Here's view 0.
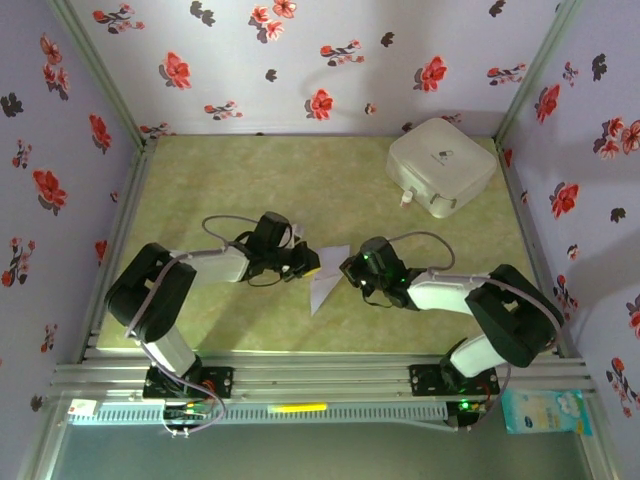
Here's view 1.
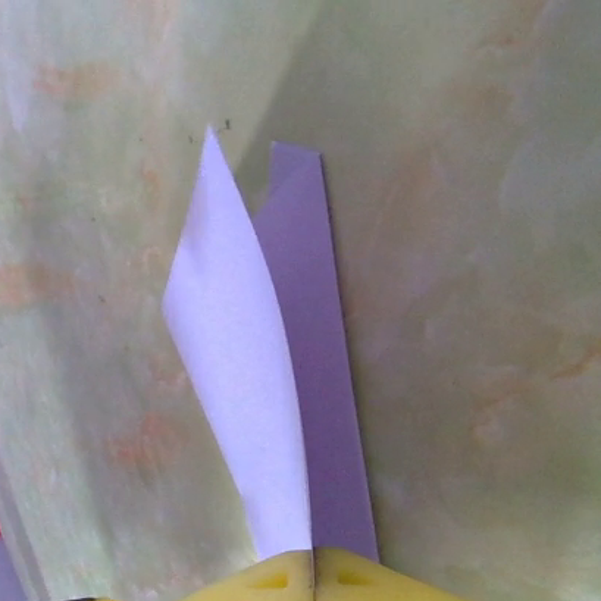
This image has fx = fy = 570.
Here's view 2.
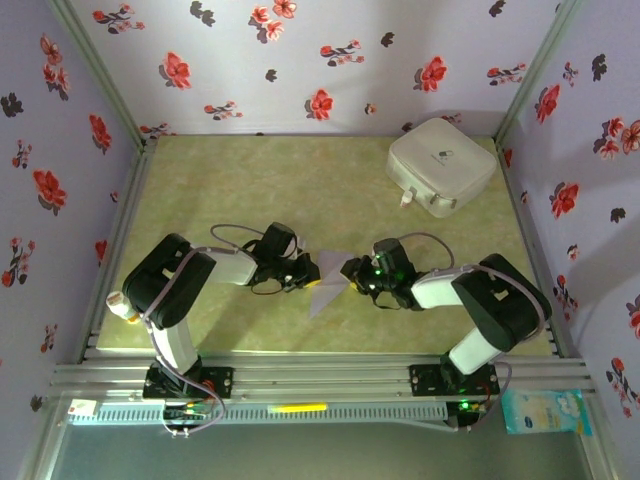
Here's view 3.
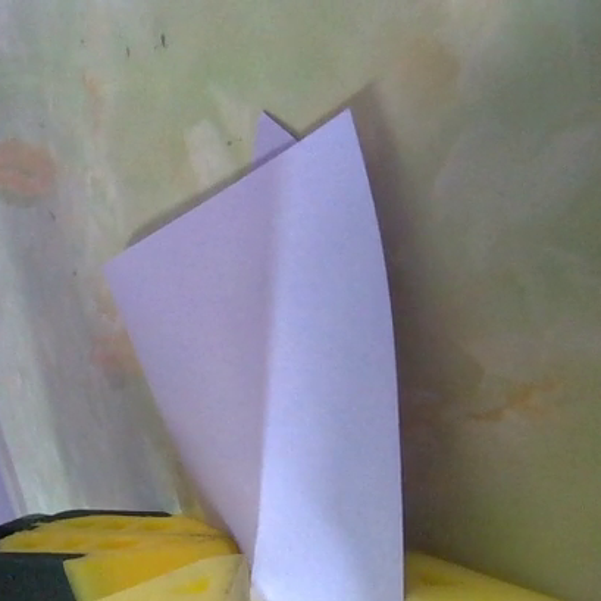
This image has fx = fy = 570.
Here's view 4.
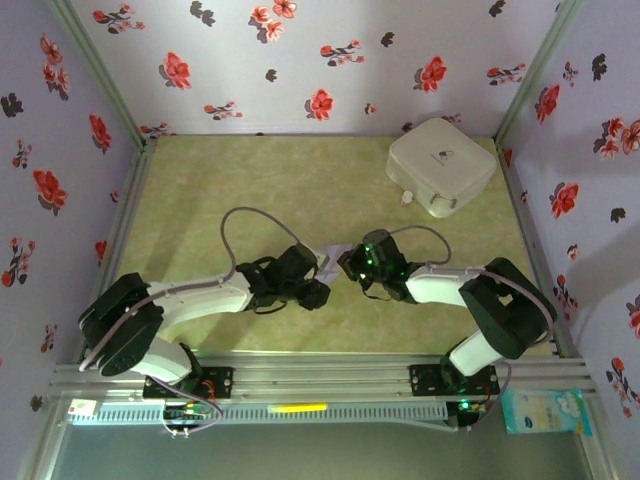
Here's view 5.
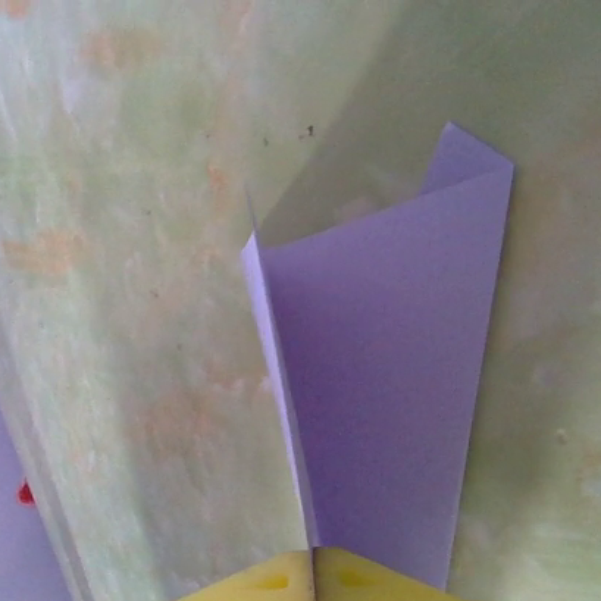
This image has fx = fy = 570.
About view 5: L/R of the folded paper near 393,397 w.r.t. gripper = Right.
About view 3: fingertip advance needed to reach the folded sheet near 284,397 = 0.022 m.
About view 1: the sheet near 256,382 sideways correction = Left: 0.013 m.
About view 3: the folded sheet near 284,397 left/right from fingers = Left: 0.005 m.
